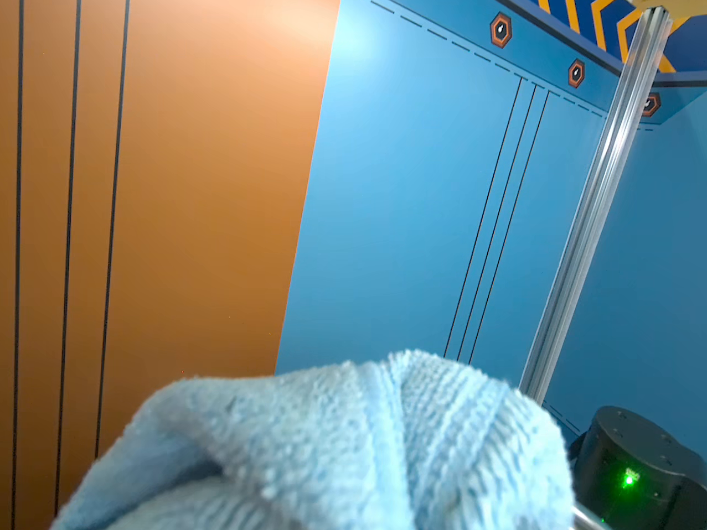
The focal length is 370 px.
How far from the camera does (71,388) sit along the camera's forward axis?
0.498 m

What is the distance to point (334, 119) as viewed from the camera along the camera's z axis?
19.54 inches

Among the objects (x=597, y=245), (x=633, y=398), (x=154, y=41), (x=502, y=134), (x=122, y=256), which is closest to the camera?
(x=154, y=41)

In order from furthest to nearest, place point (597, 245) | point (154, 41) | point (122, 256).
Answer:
point (597, 245) → point (122, 256) → point (154, 41)

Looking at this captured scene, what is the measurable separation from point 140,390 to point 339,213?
1.077 ft

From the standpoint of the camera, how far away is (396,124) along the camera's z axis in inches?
20.83

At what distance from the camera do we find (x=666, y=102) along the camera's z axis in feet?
1.988

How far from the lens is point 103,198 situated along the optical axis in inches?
17.34

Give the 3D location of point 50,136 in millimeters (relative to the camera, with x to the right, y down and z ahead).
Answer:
(-290, -119, 408)

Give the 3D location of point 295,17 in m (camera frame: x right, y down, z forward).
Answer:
(-0.066, -0.275, 0.441)

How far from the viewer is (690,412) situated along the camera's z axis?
557mm

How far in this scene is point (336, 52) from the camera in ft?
1.539

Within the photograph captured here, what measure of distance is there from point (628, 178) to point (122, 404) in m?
0.913

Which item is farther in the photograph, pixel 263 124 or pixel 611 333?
pixel 611 333

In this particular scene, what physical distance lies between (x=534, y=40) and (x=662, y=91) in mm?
300

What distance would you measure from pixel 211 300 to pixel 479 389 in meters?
0.494

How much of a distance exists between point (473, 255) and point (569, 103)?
1.085 feet

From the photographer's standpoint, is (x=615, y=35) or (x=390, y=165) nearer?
(x=390, y=165)

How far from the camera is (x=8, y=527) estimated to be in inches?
20.89

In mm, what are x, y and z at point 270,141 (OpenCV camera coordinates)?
(-100, -146, 478)

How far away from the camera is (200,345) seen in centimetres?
53.7

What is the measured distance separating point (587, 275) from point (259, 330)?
2.184 feet

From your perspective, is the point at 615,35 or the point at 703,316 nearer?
the point at 703,316
